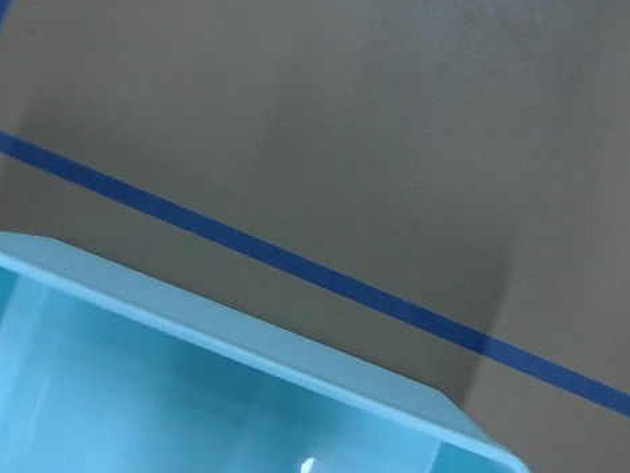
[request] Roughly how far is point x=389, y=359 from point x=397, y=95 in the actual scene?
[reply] 135 mm
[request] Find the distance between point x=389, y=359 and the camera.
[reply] 319 mm
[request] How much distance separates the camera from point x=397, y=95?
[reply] 316 mm
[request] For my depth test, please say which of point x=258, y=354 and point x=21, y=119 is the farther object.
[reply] point x=21, y=119
